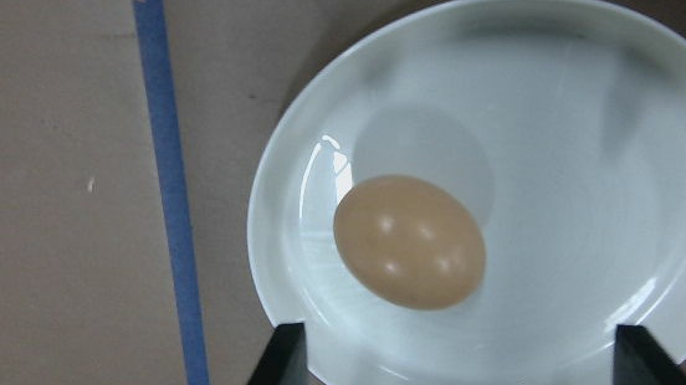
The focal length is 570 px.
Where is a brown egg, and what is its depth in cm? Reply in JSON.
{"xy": [410, 241], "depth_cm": 21.3}
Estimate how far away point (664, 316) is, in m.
0.24
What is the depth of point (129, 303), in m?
0.24
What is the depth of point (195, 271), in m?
0.23
